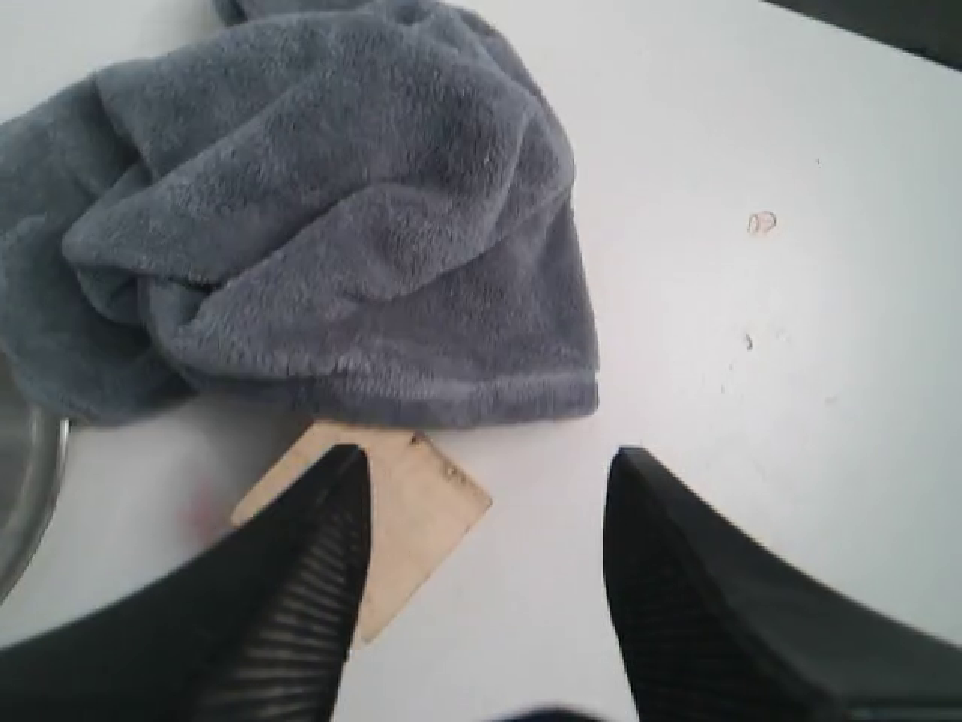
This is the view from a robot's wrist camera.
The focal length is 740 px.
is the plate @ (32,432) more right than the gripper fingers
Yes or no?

no

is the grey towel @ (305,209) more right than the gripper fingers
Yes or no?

no

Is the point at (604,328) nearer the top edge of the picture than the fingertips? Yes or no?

yes

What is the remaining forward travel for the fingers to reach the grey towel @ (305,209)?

21.0 centimeters

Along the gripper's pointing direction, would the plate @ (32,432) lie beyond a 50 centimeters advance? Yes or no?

no

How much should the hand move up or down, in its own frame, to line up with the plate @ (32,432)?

down by 10.9 centimeters

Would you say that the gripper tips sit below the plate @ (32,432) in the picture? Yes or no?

yes

